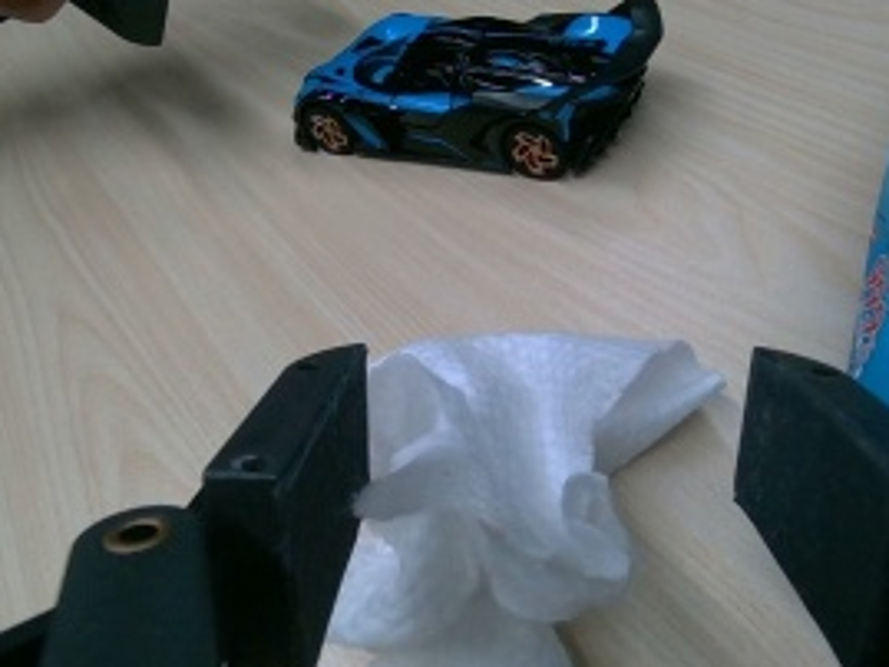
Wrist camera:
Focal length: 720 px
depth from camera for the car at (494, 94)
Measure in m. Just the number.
0.241
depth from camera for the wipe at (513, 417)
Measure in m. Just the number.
0.136
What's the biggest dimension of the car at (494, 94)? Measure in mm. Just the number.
131
